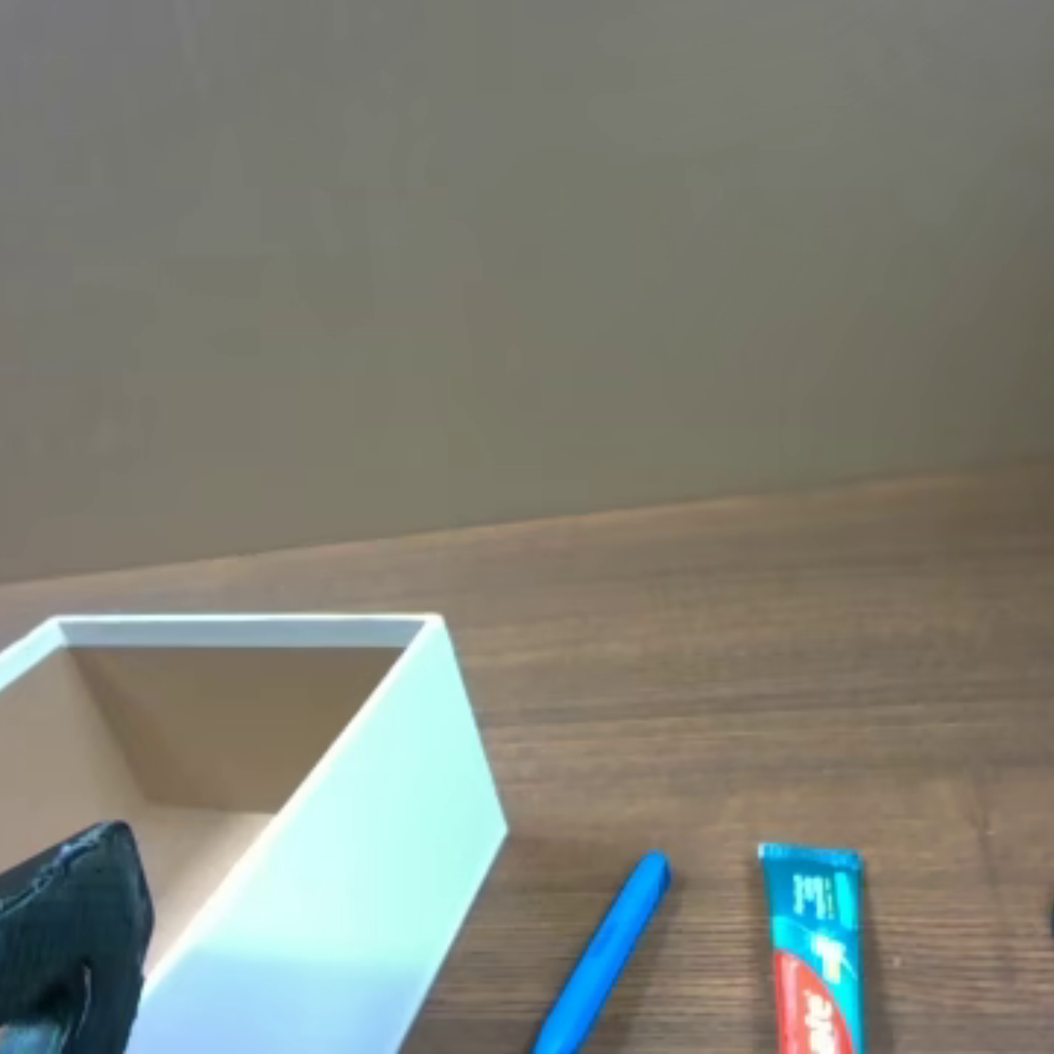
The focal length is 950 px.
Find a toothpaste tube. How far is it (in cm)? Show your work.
Location: (815, 944)
Opposite edges: (773, 949), (861, 947)
Size in pixels = sqrt((861 - 773)^2 + (949 - 947)^2) = 88 px
True size ≈ 2.7 cm
Distance from the camera = focal length * true size / size in pixels = 950 * 2.7 / 88 = 29.1 cm
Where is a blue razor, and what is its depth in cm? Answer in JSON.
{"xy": [610, 952], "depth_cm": 29.8}
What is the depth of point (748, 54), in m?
0.503
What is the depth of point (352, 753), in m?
0.275
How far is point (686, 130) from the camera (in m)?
0.525
